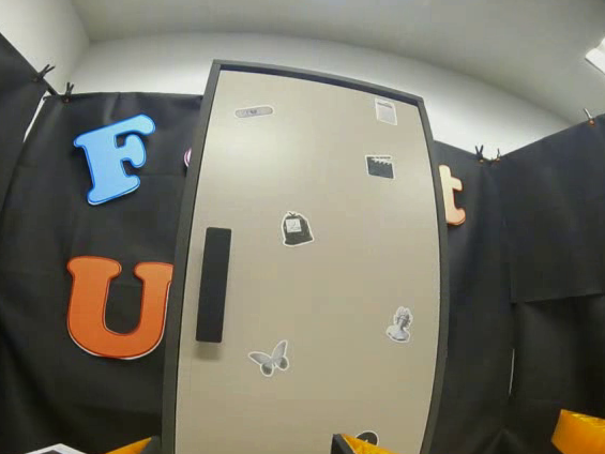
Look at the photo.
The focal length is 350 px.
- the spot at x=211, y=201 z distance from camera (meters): 0.424
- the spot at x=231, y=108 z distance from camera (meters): 0.491
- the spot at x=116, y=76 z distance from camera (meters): 1.217
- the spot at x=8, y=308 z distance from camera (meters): 0.644
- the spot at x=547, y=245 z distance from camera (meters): 1.011
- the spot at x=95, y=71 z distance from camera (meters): 1.214
